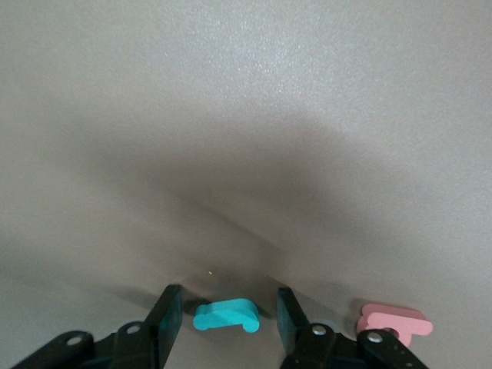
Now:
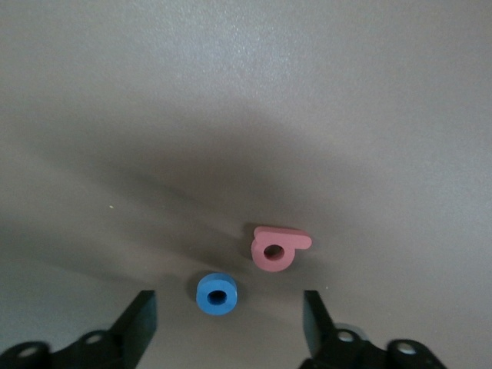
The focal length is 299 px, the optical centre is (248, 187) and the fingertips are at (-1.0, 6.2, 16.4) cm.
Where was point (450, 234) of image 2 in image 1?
out of view
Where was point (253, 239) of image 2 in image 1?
[361, 317]
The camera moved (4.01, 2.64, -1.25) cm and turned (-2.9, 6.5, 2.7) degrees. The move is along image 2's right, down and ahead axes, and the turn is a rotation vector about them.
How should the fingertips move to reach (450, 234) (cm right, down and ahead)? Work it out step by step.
In image 1: out of view, so can't triangulate
Depth by eye ≈ 18.5 cm
Right of the camera = (x - centre x) · depth / focal length = (450 - 248) · 18.5 / 299 = 12.5 cm
Down from the camera = (y - centre y) · depth / focal length = (234 - 187) · 18.5 / 299 = 2.9 cm
Offset = (right, down, depth) - fingertips = (12.5, 2.9, 18.5) - (-1.0, 6.2, 16.4) = (13.5, -3.3, 2.1) cm
Between the fingers? no
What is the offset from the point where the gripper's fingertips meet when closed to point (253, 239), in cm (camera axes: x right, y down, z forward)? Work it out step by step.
In image 1: (361, 317)
Lens distortion: small
Corrected for the turn = (361, 317) rotated by (2.9, -6.5, -2.7) degrees = (327, 291)
Parallax in x = 327 - 253 = 74 px
Pixels from centre = 327 - 248 = 79 px
Depth = (focal length · move right - pixels from centre · move ahead) / parallax = (299 · 4.01 - 79 · (-1.25)) / 74 = (1198.99 - (-98.75)) / 74 = 1297.74 / 74 = 17.5 cm
Right of the camera = (x - centre x) · depth / focal length = (253 - 248) · 17.5 / 299 = 0.3 cm
Down from the camera = (y - centre y) · depth / focal length = (239 - 187) · 17.5 / 299 = 3.0 cm
Offset = (right, down, depth) - fingertips = (0.3, 3.0, 17.5) - (-1.0, 6.2, 16.4) = (1.3, -3.2, 1.1) cm
Between the fingers? no
